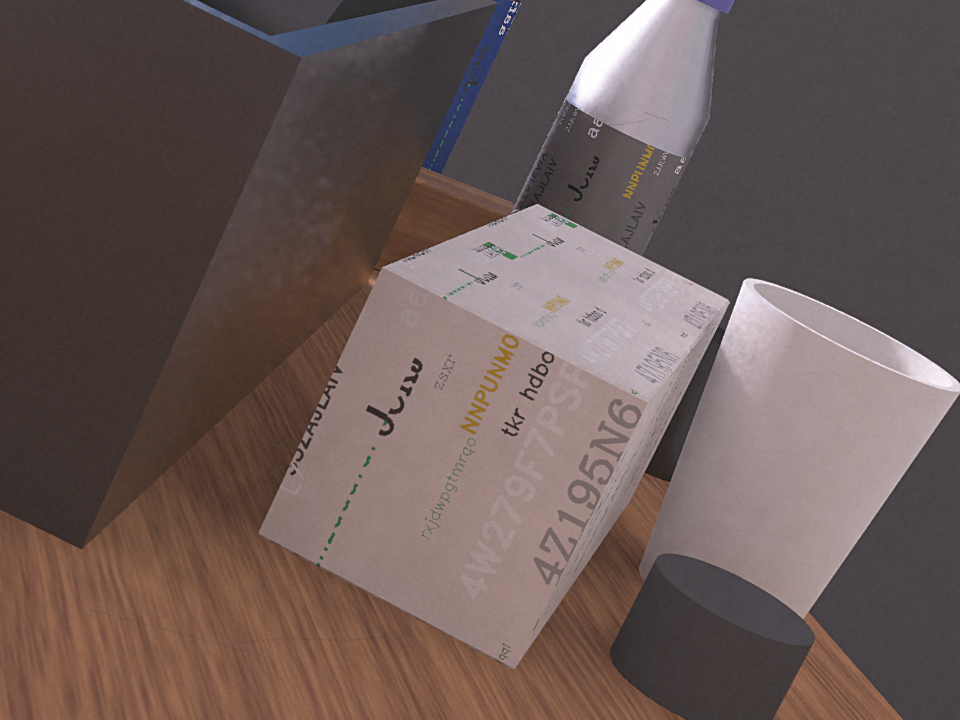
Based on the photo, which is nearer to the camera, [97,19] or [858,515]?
[97,19]

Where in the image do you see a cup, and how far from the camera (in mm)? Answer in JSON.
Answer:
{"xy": [796, 443], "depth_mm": 651}

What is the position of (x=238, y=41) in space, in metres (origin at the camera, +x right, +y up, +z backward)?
(-0.051, 0.067, -0.485)

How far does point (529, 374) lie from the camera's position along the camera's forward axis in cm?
55.0

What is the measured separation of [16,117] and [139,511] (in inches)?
4.15

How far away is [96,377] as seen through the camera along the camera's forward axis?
1.647 feet

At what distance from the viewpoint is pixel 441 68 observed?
783 mm

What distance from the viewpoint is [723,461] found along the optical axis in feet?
2.176

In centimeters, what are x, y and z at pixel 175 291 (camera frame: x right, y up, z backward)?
(-6.6, 1.5, -49.7)

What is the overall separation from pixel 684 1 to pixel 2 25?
0.402 m

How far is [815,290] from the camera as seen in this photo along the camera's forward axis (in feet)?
10.166

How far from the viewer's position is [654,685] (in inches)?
23.12

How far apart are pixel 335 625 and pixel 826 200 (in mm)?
2605

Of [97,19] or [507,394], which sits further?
[507,394]

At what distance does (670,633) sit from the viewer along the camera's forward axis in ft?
1.921

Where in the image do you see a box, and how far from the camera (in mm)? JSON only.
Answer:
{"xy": [492, 424], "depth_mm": 554}

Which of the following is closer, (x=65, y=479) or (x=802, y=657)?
(x=65, y=479)

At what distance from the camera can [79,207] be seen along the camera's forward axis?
0.496 metres

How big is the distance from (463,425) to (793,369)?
0.132m
